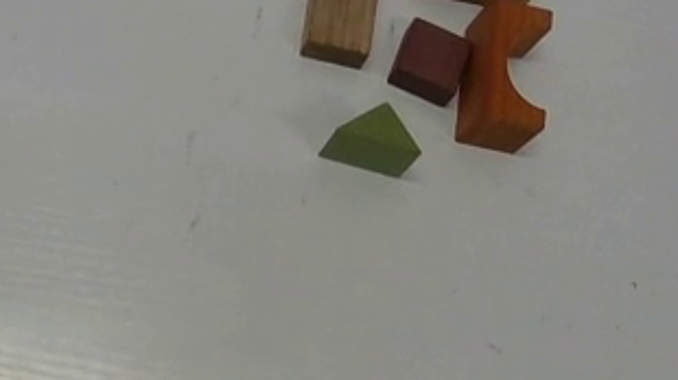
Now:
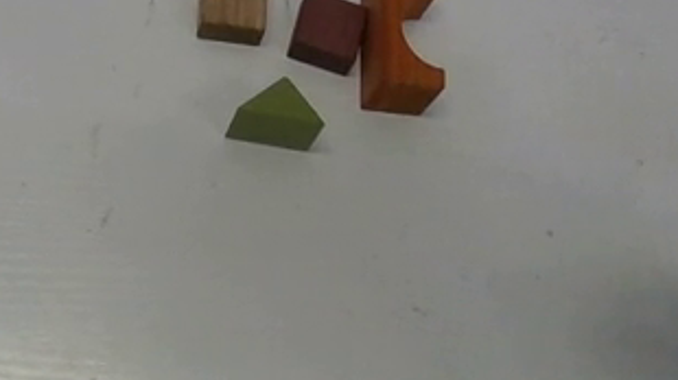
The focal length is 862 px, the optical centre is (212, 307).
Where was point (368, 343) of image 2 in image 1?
[441, 376]
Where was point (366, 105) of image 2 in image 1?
[461, 139]
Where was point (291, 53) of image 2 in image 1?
[392, 80]
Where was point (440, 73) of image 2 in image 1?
[541, 113]
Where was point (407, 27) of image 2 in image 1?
[512, 64]
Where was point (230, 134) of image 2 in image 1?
[324, 153]
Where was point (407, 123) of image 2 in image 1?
[502, 160]
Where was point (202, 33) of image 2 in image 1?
[306, 52]
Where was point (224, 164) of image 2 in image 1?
[315, 183]
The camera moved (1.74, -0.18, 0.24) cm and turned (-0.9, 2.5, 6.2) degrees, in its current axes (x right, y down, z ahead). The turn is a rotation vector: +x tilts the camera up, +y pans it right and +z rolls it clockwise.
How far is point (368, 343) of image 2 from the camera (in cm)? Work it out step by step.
Match in image 1: (441, 376)
Lens distortion: small
Without the rotation = (441, 376) rotated by (0.9, -2.5, -6.2) degrees = (406, 339)
Disparity in x = 406 - 368 = 38 px
Pixels from centre = 406 - 212 = 194 px
Depth = (focal length · move right - pixels from centre · move ahead) / disparity = (862 · 1.74 - 194 · 0.24) / 38 = (1499.88 - 46.56) / 38 = 1453.32 / 38 = 38.2 cm
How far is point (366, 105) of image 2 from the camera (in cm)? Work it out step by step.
Match in image 1: (461, 139)
Lens distortion: small
Without the rotation = (461, 139) rotated by (0.9, -2.5, -6.2) degrees = (402, 103)
Disparity in x = 402 - 366 = 36 px
Pixels from centre = 402 - 212 = 190 px
Depth = (focal length · move right - pixels from centre · move ahead) / disparity = (862 · 1.74 - 190 · 0.24) / 36 = (1499.88 - 45.6) / 36 = 1454.28 / 36 = 40.4 cm
